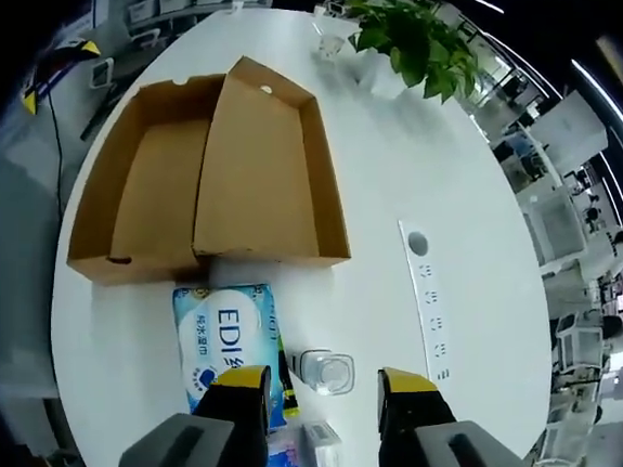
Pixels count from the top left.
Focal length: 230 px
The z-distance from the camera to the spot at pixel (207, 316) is 168 mm.
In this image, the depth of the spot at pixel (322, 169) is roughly 303 mm.
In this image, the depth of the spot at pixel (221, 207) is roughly 197 mm.
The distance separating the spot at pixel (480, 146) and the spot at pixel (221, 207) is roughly 867 mm.
